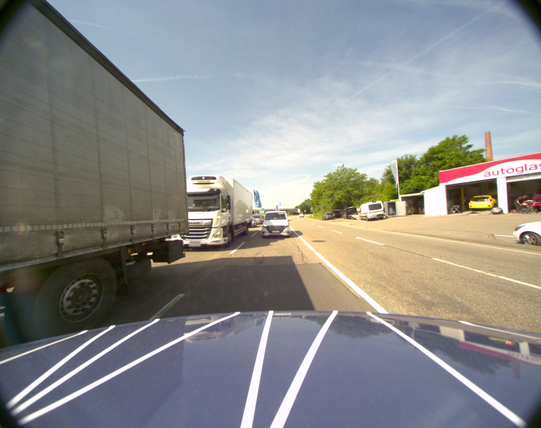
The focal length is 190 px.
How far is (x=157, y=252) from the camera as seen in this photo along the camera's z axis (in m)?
4.45

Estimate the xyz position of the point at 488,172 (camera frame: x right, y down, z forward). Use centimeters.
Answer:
(1997, -400, 1749)

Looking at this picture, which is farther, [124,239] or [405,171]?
[405,171]

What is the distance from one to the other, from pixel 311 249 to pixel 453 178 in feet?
67.8

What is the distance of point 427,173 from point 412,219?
1400 cm

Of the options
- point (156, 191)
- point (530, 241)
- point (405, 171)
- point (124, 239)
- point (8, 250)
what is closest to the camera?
point (8, 250)

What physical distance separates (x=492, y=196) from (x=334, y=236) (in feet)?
65.0

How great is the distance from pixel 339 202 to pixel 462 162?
913 inches

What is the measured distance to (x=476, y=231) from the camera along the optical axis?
12480mm

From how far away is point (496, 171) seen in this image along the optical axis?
17025 mm

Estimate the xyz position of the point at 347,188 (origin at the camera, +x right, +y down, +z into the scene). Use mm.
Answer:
(17496, -6448, 43838)

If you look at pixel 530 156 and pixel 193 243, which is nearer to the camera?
pixel 193 243

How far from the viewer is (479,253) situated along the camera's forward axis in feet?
24.7

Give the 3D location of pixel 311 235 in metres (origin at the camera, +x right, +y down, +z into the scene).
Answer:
(3.31, 1.58, 15.80)

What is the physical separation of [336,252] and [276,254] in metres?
2.66

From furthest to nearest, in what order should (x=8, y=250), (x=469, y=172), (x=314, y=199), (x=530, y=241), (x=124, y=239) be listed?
(x=314, y=199) > (x=469, y=172) > (x=530, y=241) > (x=124, y=239) > (x=8, y=250)

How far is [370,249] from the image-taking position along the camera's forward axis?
9080mm

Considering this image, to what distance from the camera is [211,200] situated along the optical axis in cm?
994

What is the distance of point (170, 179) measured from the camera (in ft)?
15.5

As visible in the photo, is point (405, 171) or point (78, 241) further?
point (405, 171)

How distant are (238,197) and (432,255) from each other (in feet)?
31.7

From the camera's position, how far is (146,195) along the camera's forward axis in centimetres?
376

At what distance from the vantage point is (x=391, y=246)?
32.1 ft
